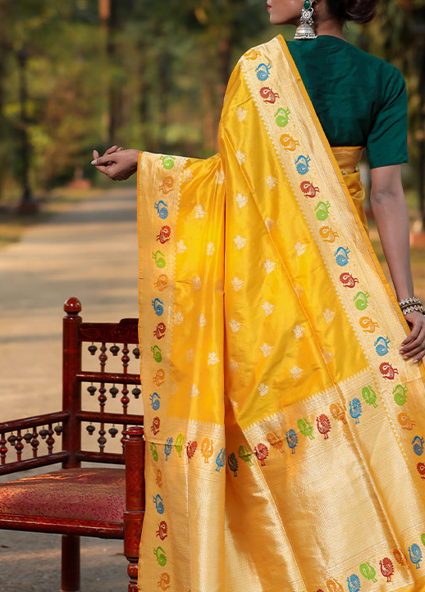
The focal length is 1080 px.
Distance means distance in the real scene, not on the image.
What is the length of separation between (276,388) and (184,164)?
696mm

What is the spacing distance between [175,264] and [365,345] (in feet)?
1.93

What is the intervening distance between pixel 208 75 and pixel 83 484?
5793cm

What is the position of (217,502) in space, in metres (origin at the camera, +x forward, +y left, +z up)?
(2.94, -0.01, -0.56)

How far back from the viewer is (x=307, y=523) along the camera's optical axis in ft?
9.80

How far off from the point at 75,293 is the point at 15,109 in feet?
81.4

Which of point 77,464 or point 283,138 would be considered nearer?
point 283,138

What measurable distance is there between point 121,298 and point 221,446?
9.15m

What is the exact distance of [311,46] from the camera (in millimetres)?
3126

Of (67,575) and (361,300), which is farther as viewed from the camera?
(67,575)

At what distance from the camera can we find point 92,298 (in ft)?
39.5

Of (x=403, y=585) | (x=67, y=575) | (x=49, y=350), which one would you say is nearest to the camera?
(x=403, y=585)

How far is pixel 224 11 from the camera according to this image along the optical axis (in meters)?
33.8

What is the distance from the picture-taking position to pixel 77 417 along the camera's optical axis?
12.5 feet

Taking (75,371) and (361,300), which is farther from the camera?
(75,371)

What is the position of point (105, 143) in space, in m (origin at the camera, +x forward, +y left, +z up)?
(47.41, 4.70, 6.71)

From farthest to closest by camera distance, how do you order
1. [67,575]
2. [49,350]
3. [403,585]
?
[49,350] > [67,575] > [403,585]

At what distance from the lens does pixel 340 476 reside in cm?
299

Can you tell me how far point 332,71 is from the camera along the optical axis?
312cm

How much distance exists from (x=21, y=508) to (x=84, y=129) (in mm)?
33394

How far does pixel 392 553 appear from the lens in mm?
2968

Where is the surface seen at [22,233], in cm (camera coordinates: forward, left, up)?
(2151, 379, 125)

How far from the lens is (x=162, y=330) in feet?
10.2
